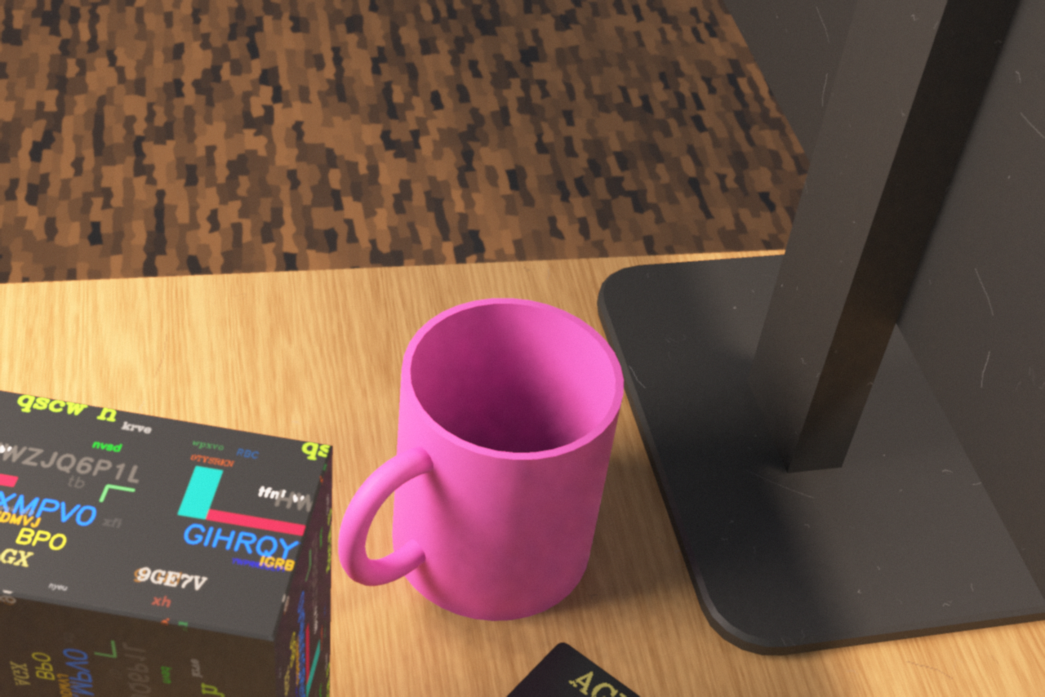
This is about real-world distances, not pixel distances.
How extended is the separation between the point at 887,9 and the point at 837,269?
0.343 ft

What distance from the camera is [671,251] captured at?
7.024 feet

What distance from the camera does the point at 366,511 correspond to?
1.758 ft

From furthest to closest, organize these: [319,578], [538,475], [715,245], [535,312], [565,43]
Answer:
1. [565,43]
2. [715,245]
3. [535,312]
4. [538,475]
5. [319,578]

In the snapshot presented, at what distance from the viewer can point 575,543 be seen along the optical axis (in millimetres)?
584

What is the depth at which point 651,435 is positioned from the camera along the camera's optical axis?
66.1 cm

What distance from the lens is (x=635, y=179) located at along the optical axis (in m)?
2.248

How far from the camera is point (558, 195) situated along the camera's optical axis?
2.204 meters

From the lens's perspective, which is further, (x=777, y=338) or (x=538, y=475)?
(x=777, y=338)

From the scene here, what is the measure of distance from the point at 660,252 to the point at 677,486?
1513 mm

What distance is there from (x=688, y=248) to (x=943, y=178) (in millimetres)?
1609

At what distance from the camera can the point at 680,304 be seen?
721mm

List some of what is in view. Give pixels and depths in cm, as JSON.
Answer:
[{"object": "mug", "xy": [485, 500], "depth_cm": 54.6}]

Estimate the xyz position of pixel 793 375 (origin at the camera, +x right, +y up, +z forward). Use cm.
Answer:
(11.3, -1.1, 63.6)

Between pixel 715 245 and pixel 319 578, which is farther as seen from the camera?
pixel 715 245

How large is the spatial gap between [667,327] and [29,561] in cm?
37.9

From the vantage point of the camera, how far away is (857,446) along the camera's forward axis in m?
0.668

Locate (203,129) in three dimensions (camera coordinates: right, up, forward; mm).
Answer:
(-465, 320, 2233)
